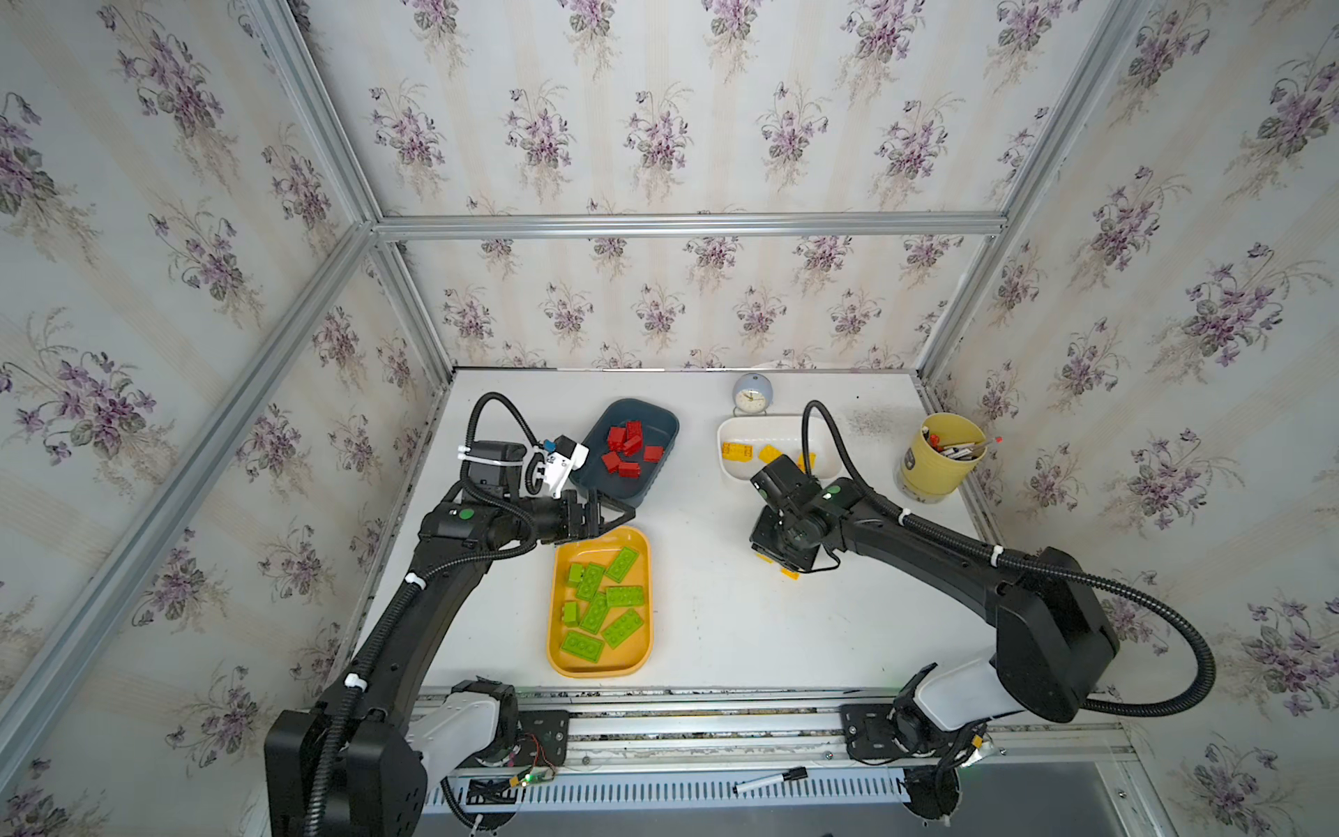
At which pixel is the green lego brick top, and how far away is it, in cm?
(616, 596), 85.8 cm
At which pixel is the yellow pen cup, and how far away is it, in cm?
(945, 448), 98.7 cm
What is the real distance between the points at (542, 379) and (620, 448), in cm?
33.3
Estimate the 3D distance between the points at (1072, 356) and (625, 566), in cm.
85.4
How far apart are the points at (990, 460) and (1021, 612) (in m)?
0.76
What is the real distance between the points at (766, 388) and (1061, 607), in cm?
70.1
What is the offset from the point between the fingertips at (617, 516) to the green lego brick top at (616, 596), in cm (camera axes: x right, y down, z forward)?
-1.4, 15.5, 10.7
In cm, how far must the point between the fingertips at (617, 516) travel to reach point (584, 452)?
10.8
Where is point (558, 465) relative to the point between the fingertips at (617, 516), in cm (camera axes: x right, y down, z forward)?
-7.9, -7.8, -3.7
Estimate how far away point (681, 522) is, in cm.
97.8
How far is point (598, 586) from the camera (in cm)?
88.6
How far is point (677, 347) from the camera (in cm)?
124.1
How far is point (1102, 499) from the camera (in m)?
0.81
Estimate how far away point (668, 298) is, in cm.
116.2
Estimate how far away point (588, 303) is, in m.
1.17
